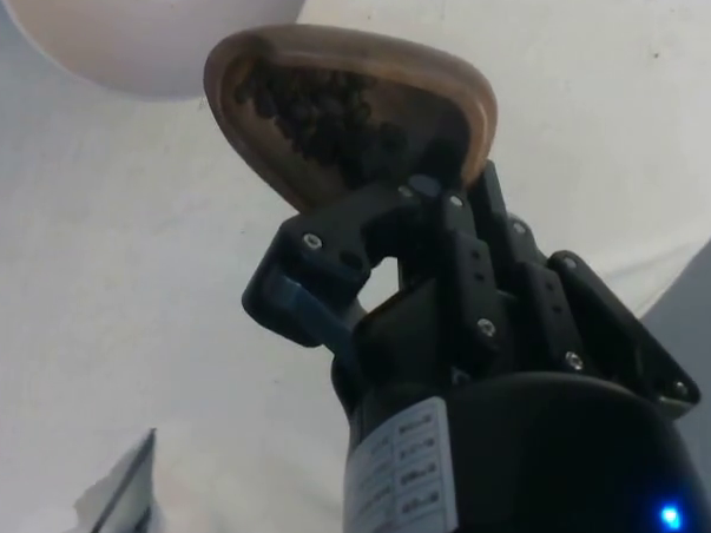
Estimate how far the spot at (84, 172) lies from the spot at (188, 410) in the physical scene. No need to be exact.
249 mm
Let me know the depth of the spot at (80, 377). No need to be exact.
499 mm
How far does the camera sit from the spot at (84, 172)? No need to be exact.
387 mm
